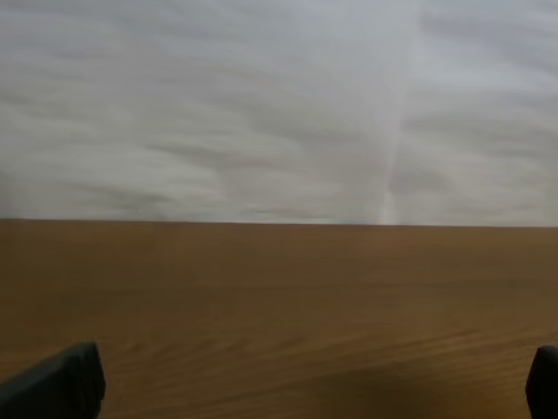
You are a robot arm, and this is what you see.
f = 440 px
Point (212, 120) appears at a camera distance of 61 centimetres.
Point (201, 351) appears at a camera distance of 41 centimetres.
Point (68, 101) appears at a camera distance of 58 centimetres.
